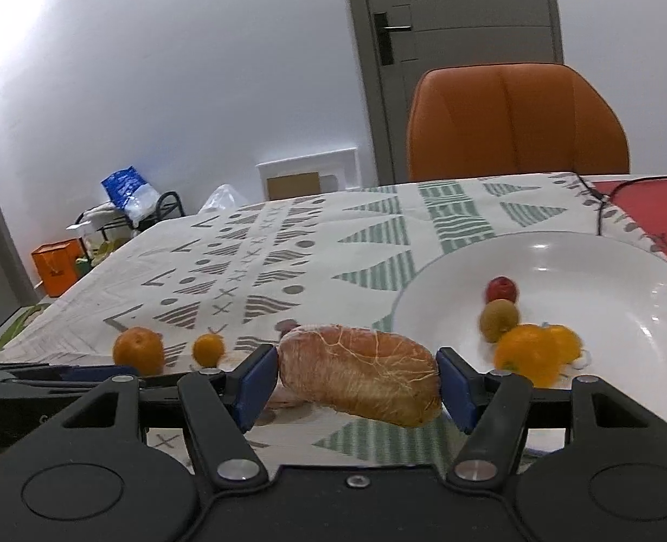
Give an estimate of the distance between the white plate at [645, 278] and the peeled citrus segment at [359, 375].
About 227 mm
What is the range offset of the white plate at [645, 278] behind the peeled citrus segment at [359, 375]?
About 91 mm
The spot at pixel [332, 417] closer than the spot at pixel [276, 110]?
Yes
